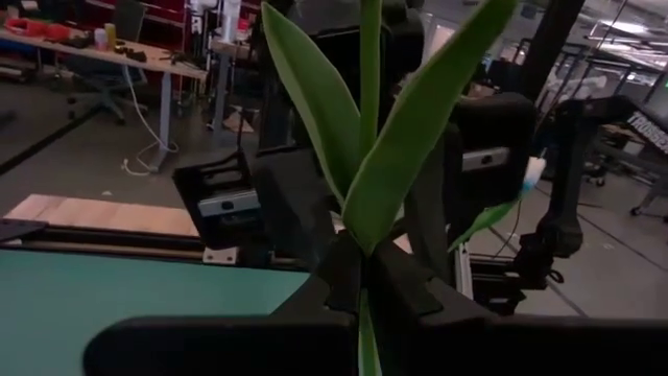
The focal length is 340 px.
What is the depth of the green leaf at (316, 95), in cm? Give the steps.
Physical span ≈ 1.8 cm
Edges: (296, 105), (344, 83)
Span in the image = √((344 - 296)² + (105 - 83)²) = 53 px
Depth = focal length · physical span / span in the image = 340 · 1.8 / 53 = 11.5 cm
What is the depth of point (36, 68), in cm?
365.5
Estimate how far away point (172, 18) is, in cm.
331.7
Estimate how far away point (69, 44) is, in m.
2.123
